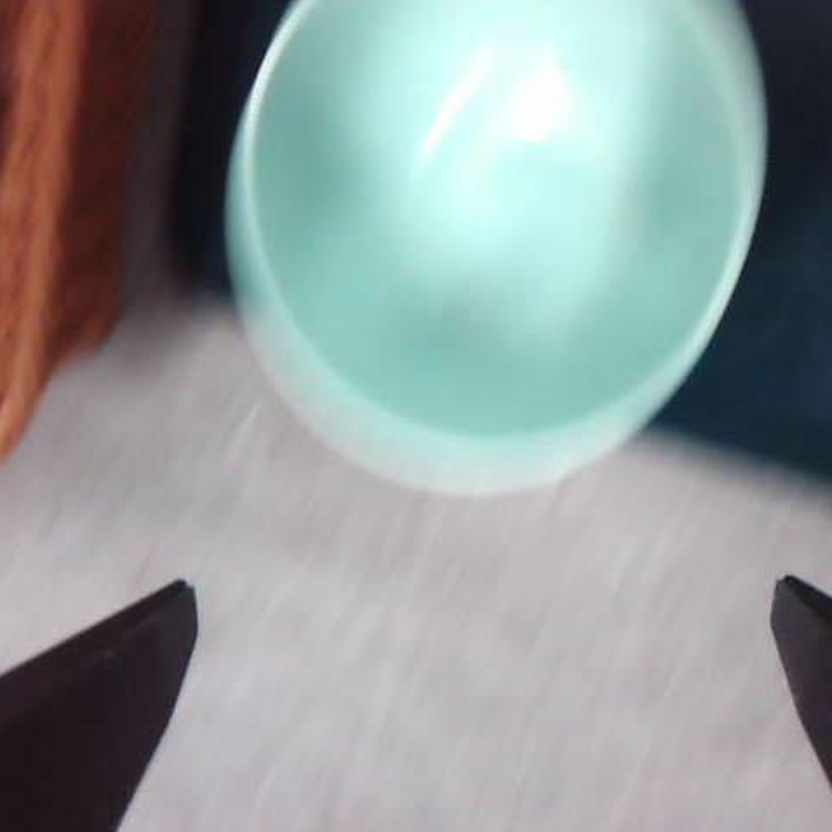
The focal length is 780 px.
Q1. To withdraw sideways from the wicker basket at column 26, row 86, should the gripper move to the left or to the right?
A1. right

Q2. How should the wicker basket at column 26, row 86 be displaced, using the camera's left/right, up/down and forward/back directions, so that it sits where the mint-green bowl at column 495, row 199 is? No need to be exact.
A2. right 12 centimetres / down 2 centimetres / forward 2 centimetres

